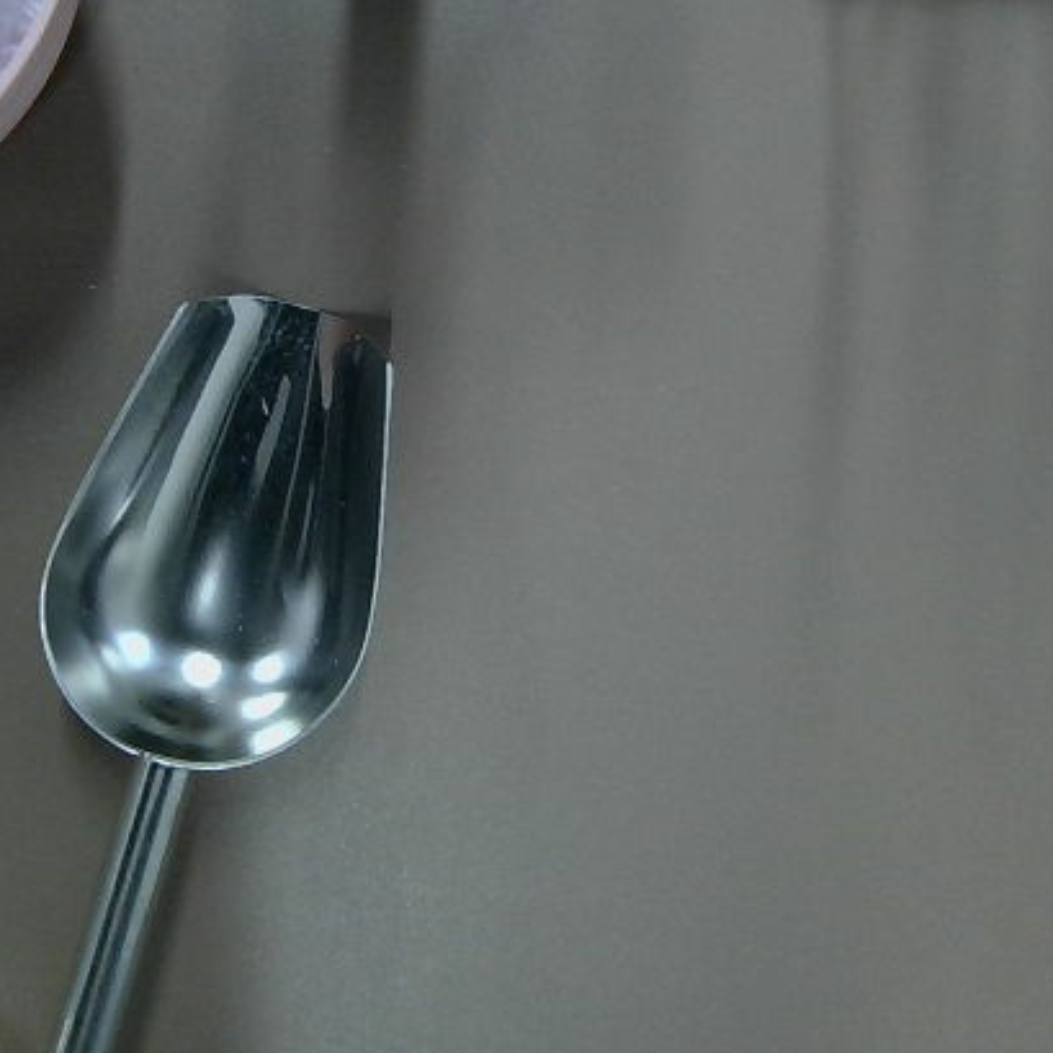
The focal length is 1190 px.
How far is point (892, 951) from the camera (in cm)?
37.8
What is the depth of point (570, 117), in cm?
37.7
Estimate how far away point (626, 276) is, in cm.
37.7
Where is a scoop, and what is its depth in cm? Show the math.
Pixel: (209, 580)
Opposite edges: (55, 674), (337, 698)
Apparent span = sqrt((337 - 55)**2 + (698 - 674)**2) = 283 px
Actual span ~ 8.2 cm
Depth = focal length * actual span / apparent span = 1190 * 8.2 / 283 = 34.5 cm
